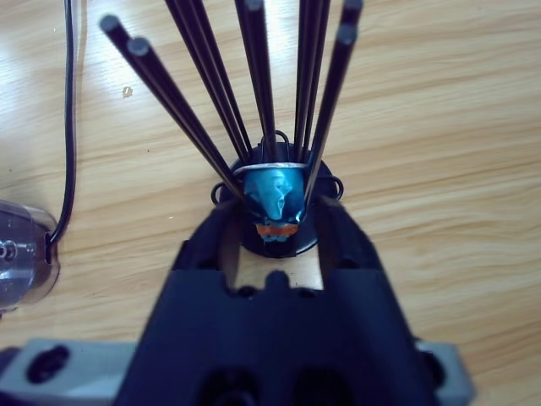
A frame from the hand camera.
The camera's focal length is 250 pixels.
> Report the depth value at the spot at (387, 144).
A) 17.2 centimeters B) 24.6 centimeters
B
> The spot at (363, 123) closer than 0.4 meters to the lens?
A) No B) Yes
B
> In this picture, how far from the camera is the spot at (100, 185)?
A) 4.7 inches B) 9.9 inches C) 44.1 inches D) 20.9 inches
B
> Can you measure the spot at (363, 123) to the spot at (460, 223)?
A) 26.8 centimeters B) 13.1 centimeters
B
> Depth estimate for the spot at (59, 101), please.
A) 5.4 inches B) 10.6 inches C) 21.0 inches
B
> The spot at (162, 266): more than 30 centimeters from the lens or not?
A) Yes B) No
B
